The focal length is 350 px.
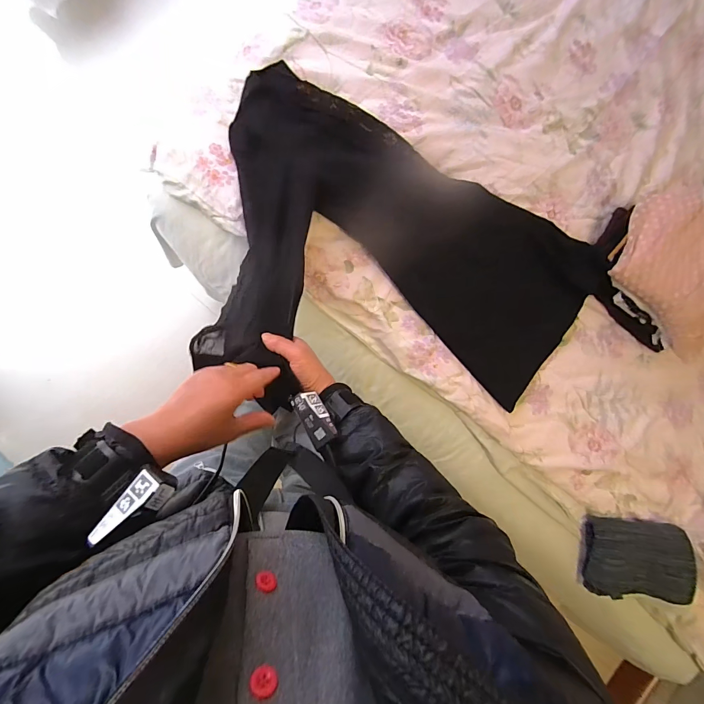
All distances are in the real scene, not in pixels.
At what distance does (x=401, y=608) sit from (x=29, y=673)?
14.5 cm

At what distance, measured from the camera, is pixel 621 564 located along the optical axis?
78.9 cm

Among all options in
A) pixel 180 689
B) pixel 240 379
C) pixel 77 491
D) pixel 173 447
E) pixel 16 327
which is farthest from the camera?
pixel 16 327

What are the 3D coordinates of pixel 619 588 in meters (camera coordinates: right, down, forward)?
(0.614, 0.543, 0.799)

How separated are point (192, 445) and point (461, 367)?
541 mm

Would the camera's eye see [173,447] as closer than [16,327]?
Yes

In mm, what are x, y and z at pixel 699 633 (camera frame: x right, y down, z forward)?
(856, 692, 856)

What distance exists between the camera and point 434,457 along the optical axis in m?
0.778

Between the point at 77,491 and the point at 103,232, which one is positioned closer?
the point at 77,491

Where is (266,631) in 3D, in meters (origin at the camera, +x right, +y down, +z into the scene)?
(-0.043, 0.140, 0.175)

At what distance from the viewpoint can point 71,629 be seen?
0.150 m

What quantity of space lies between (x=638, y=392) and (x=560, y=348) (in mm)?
236

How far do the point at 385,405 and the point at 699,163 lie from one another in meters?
0.937

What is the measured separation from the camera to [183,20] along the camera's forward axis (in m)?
1.239

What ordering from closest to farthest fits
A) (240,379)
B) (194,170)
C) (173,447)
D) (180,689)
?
(180,689)
(173,447)
(240,379)
(194,170)

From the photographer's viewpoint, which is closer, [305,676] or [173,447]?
[305,676]

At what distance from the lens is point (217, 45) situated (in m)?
1.271

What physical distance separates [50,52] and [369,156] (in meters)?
1.825

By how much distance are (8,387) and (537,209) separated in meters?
1.578

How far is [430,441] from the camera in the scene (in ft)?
2.532

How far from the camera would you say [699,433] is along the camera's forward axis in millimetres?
848

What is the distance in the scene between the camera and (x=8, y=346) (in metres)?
1.088

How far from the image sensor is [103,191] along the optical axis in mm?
1521
